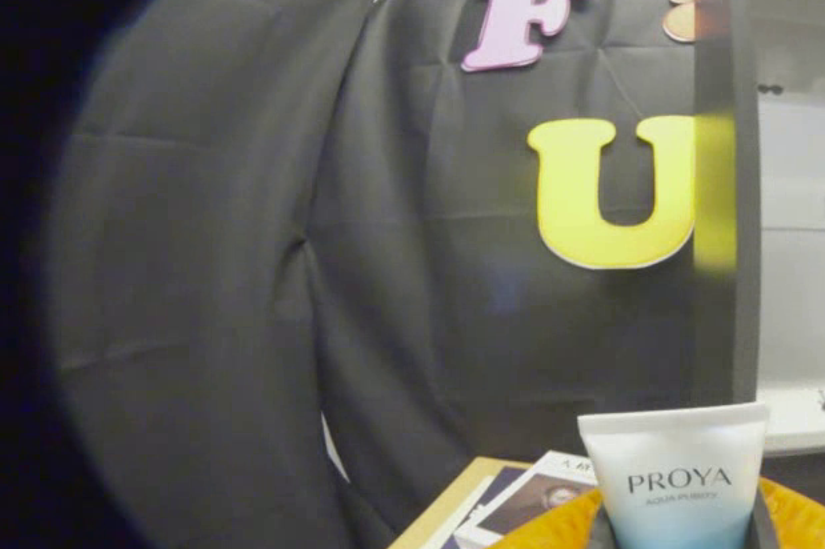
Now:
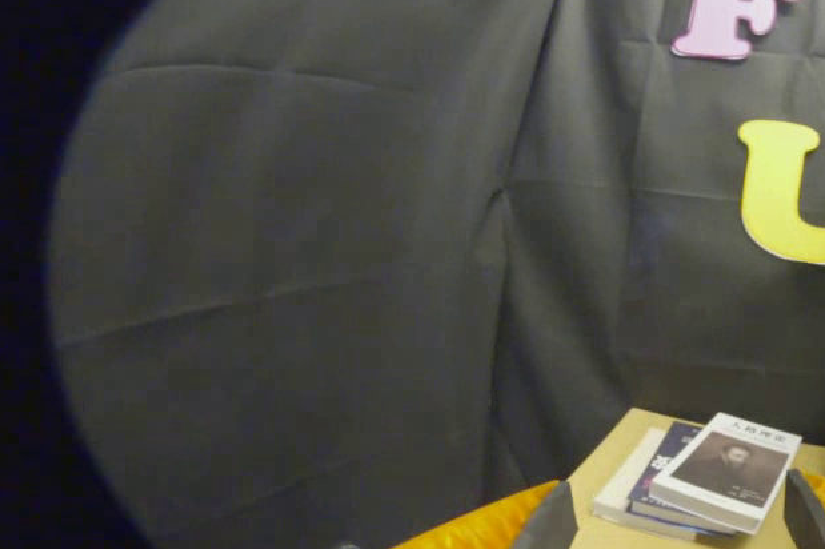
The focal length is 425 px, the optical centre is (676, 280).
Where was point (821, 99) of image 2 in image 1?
[617, 89]
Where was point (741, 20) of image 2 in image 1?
[532, 24]
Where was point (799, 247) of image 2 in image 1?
[606, 252]
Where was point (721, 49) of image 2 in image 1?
[510, 57]
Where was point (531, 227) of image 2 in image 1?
[338, 273]
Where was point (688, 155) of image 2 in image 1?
[478, 173]
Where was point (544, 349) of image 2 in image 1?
[374, 405]
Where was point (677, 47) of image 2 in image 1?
[467, 63]
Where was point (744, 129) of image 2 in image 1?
[533, 135]
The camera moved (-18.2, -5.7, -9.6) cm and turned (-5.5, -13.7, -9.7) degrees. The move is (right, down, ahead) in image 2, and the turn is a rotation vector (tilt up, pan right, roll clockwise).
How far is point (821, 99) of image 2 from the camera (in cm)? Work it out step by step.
Same point in image 1: (617, 89)
Lens distortion: too large to triangulate
Estimated depth ~ 82.7 cm
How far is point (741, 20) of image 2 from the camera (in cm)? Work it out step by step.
Same point in image 1: (532, 24)
Lens distortion: too large to triangulate
Estimated depth ~ 85.3 cm
